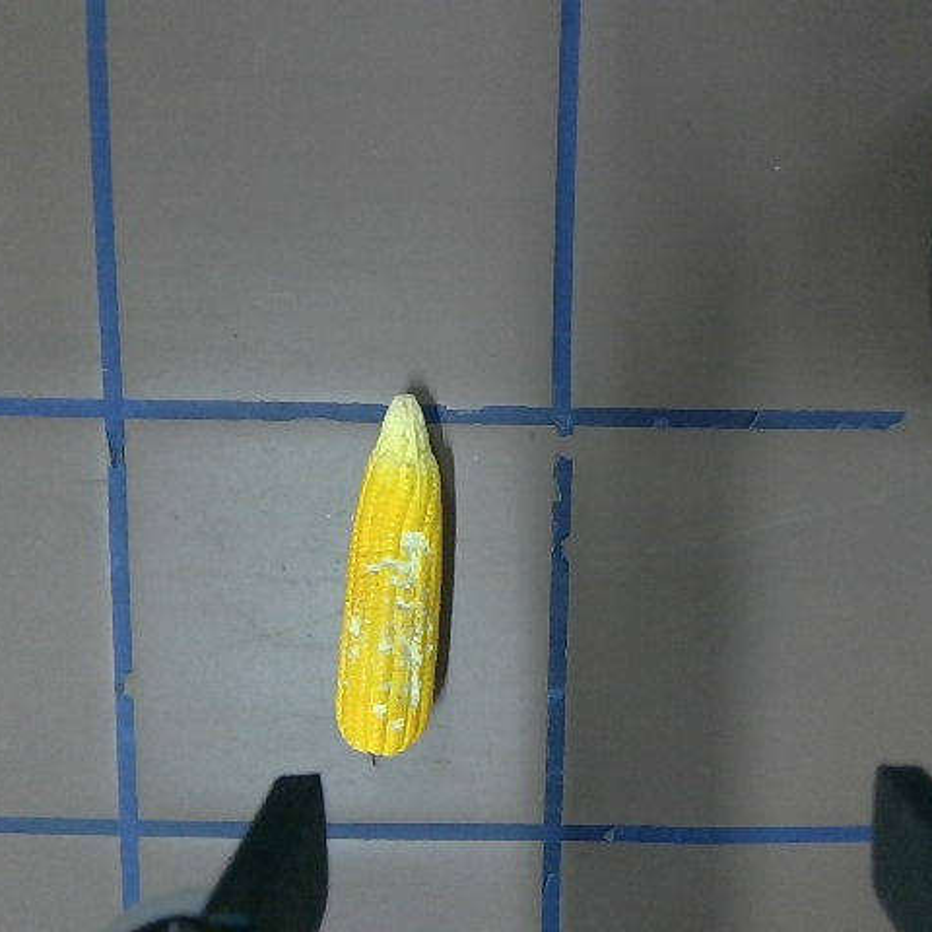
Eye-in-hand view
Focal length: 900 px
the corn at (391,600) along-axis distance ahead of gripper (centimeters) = 28.2
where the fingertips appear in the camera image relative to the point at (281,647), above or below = below
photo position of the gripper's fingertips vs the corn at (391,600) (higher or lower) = lower
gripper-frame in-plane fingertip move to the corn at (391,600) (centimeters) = left 7.9, down 4.0
